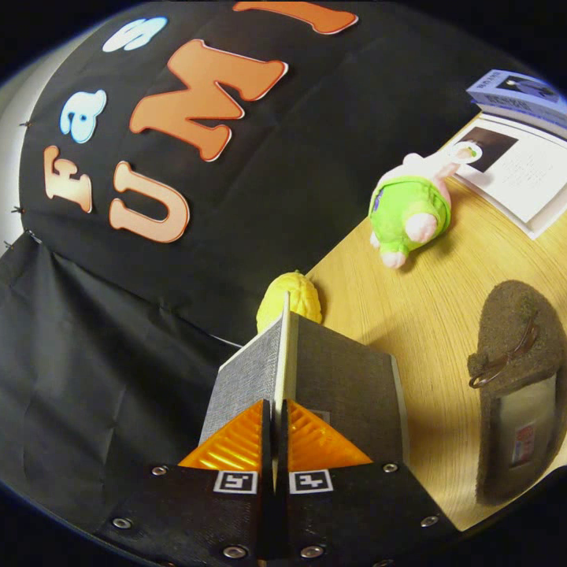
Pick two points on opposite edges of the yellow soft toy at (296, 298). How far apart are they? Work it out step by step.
Real size ≈ 12.6 cm
Opposite edges: (260, 304), (318, 295)
Size in the image = √((318 − 260)² + (304 − 295)²) = 59 px
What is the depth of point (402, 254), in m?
0.329
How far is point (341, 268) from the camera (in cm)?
57.9
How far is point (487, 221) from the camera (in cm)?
24.6
